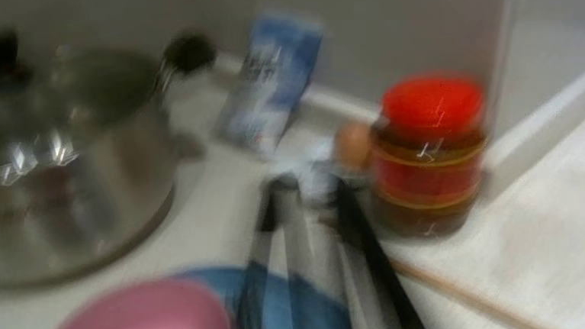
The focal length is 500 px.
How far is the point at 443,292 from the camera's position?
38.3cm

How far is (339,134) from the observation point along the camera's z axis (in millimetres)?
519

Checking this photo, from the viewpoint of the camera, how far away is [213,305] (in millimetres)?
326

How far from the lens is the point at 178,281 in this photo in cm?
33.0

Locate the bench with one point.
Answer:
[580,227]

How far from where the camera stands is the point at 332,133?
58.7cm
